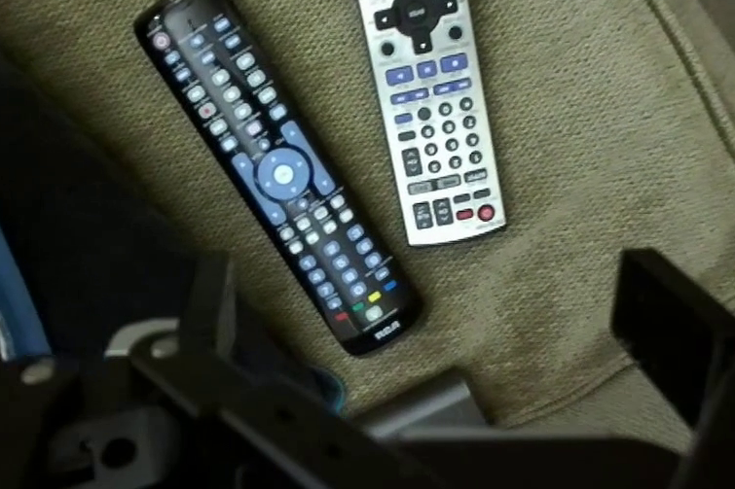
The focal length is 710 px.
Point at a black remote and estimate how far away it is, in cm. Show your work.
Pixel: (280, 170)
Endpoints: (240, 193), (318, 142)
Size in the image = sqrt((318 - 240)^2 + (193 - 142)^2) = 93 px
Real size ≈ 4.5 cm
Depth = focal length * real size / size in the image = 710 * 4.5 / 93 = 34.4 cm
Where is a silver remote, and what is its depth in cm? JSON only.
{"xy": [422, 40], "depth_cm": 33.6}
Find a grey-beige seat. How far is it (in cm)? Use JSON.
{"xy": [592, 117], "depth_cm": 35.9}
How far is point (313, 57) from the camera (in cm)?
35.8
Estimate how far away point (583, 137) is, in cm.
36.0
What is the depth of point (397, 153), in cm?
35.2
